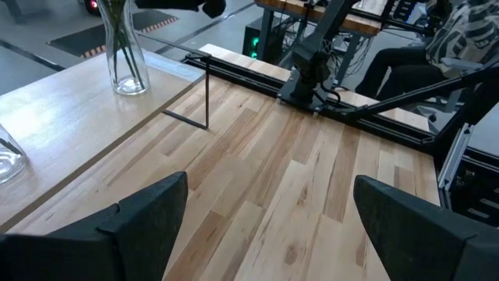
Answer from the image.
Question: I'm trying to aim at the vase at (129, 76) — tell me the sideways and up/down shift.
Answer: 20.4 cm to the left, then 1.7 cm up

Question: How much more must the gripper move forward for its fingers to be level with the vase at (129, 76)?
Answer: 31.2 cm

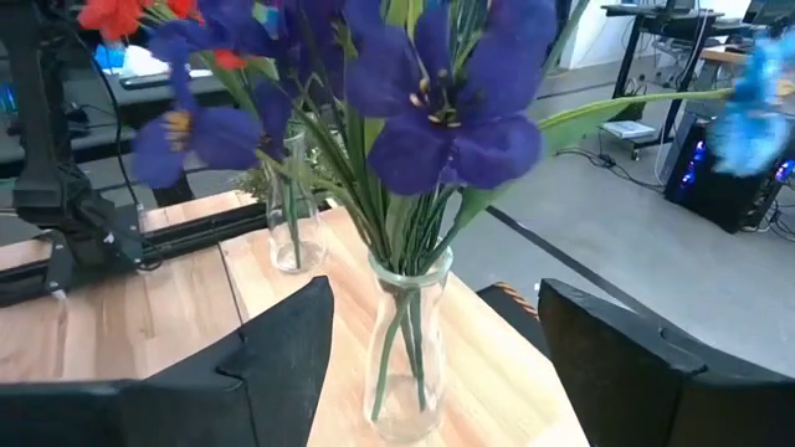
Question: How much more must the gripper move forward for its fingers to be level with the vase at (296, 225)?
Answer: 28.0 cm

